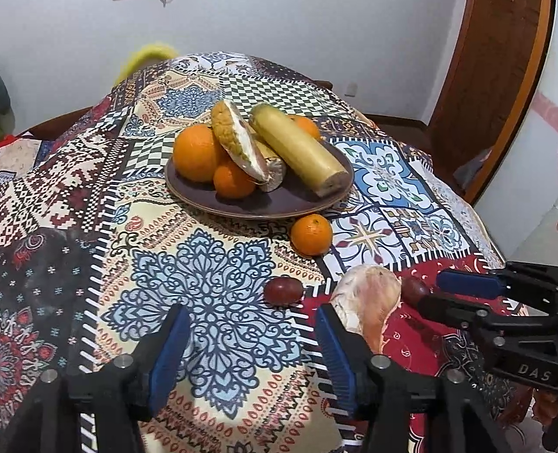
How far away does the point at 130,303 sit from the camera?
0.15m

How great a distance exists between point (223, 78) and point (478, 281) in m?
0.56

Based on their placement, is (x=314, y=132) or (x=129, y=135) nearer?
(x=314, y=132)

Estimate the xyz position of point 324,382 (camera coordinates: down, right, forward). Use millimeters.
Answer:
(89, 28, 134)

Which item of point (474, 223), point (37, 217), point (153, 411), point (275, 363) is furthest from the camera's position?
point (474, 223)

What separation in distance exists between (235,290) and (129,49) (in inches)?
56.18

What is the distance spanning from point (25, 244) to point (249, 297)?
0.20 metres

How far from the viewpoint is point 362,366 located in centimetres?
7.4

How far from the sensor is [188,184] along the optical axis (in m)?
0.24

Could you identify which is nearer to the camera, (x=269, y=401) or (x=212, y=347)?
(x=269, y=401)

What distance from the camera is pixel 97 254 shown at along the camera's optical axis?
17.3cm

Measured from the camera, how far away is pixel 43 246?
155mm

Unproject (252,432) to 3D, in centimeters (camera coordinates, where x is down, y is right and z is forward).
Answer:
(10.4, -1.1, 10.6)

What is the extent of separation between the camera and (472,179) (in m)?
1.38

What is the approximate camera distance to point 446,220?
29.5 centimetres

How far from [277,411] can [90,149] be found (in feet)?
1.11

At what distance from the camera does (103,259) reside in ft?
0.56

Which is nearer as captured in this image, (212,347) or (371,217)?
(212,347)

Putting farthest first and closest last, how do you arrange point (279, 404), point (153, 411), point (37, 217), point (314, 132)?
point (314, 132) → point (37, 217) → point (279, 404) → point (153, 411)

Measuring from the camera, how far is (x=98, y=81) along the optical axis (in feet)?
3.33

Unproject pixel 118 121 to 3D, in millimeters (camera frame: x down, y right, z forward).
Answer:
(-159, -231, 321)

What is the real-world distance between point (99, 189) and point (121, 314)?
14.4 cm

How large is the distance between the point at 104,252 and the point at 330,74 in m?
1.73
